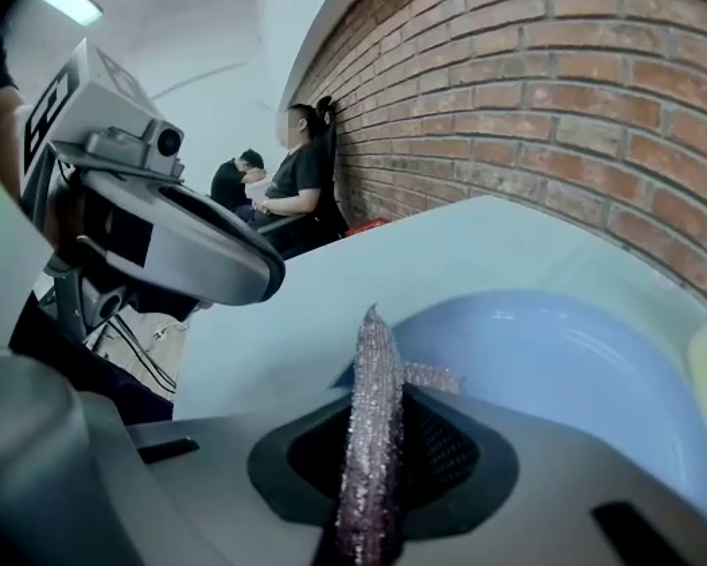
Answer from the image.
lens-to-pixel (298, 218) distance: 93.1 centimeters
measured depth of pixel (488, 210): 31.1 centimeters
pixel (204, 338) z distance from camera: 20.8 centimeters
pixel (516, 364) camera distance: 10.5 centimeters
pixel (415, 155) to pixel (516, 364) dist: 64.3 centimeters
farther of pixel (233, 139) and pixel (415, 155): pixel (233, 139)
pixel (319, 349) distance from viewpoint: 16.6 centimeters
